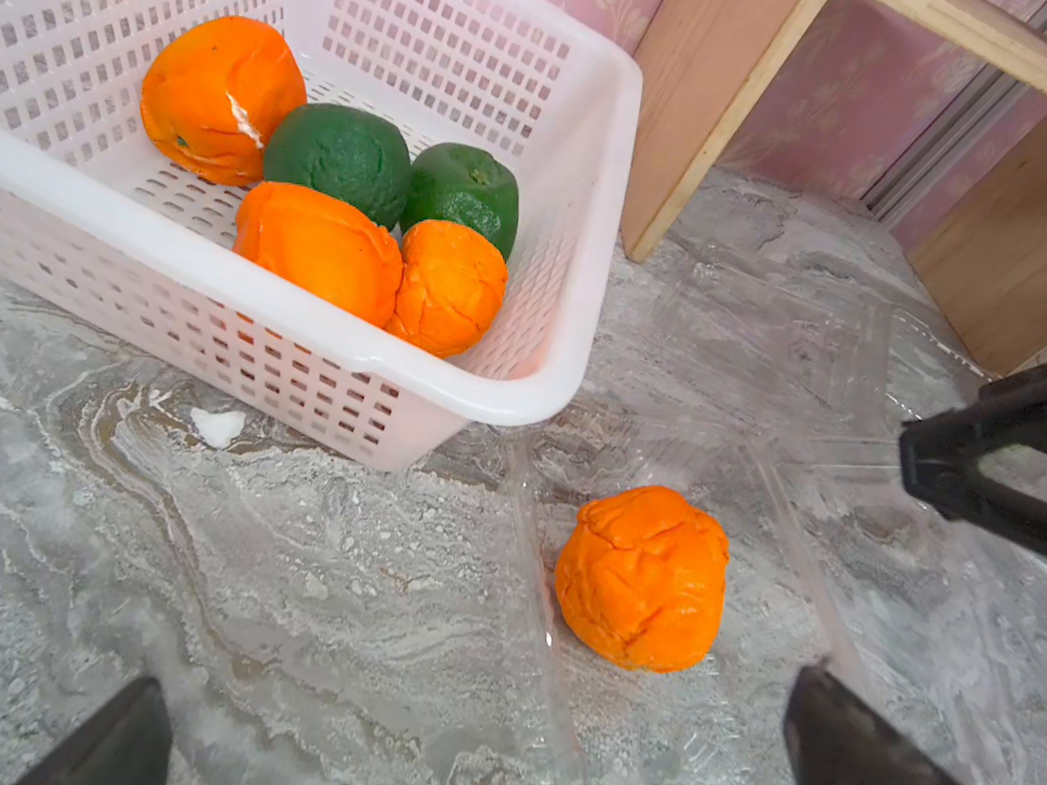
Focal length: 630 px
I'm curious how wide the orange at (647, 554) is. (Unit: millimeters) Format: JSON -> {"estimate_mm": 62}
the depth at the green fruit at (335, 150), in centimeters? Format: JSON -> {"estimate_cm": 28.8}
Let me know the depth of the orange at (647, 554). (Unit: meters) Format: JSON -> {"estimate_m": 0.230}
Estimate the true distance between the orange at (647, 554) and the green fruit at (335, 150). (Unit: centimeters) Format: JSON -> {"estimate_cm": 20.9}
